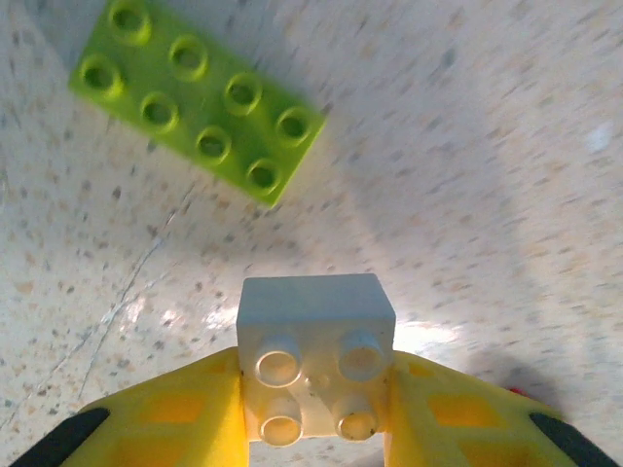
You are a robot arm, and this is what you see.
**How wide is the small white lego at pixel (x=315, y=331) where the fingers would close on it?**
That'd be about 33mm.

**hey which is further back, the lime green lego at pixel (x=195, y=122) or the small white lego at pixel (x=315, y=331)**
The more distant is the lime green lego.

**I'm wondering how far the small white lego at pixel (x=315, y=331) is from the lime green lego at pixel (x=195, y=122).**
Estimated: 65mm.

